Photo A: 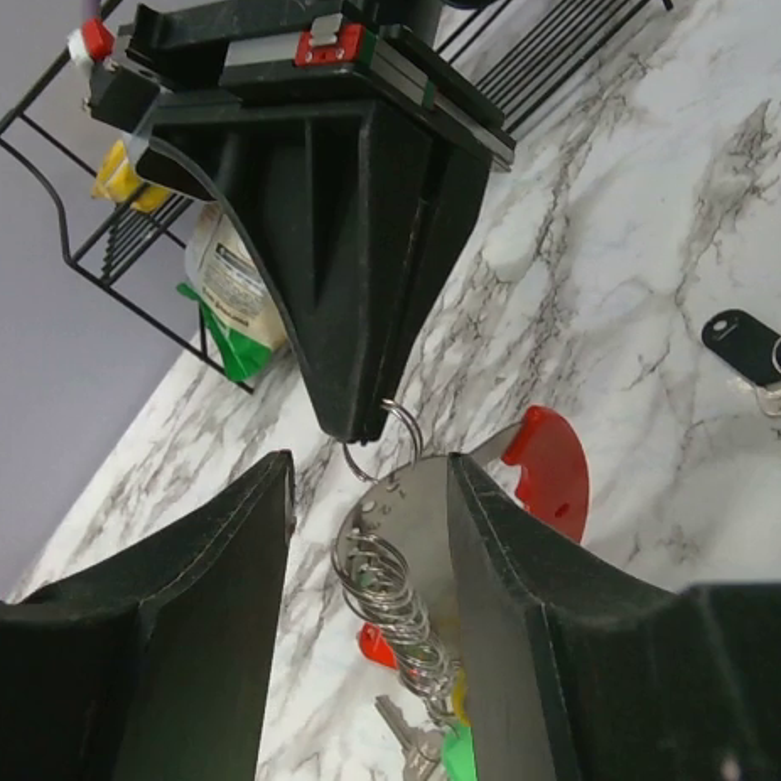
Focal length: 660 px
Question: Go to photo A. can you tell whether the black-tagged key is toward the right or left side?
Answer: right

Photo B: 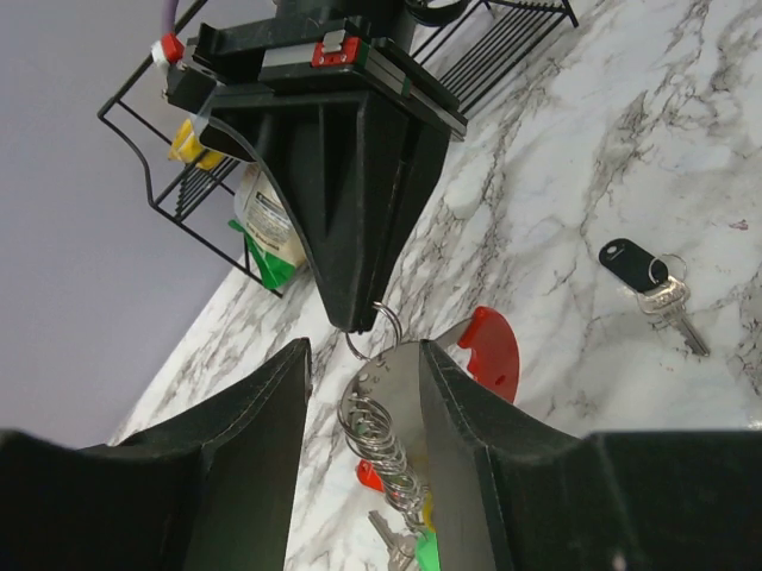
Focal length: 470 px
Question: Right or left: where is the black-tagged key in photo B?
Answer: right

